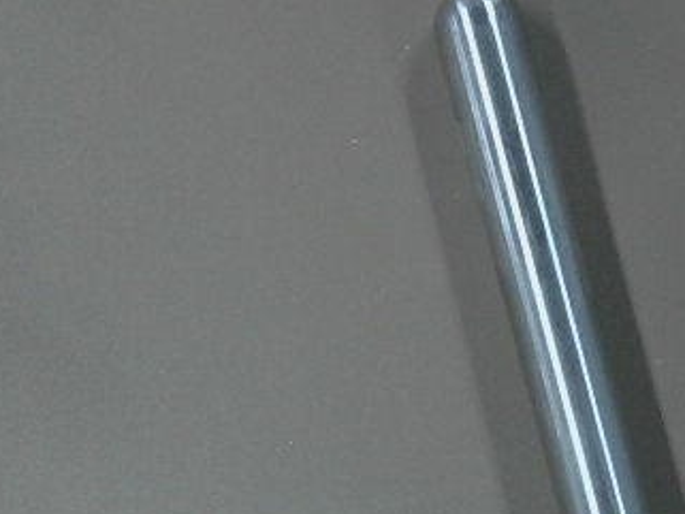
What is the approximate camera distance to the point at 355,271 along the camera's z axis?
0.286 meters

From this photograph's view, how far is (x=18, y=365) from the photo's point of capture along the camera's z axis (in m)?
0.294

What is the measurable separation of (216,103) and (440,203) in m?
0.069

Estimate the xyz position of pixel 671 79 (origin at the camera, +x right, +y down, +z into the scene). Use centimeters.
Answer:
(9.4, -5.1, 27.7)

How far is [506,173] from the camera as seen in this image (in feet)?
0.868

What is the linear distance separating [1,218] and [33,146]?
2.2cm

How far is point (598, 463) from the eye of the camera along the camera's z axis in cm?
26.6

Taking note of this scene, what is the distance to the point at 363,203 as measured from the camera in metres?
0.285

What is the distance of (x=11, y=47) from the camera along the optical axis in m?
0.288

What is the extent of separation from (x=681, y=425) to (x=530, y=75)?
111mm

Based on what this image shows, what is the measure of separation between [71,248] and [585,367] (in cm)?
14.7

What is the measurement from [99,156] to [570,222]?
13.3 cm

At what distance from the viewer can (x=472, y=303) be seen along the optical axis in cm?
28.4

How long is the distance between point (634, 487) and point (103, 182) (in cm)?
17.1

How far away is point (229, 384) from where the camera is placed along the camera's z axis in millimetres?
290

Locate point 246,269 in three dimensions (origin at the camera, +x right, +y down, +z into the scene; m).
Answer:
(-0.027, 0.004, 0.288)

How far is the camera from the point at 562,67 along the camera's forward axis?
27.9 cm

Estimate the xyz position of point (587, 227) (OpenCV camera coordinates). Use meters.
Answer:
(0.071, -0.009, 0.281)
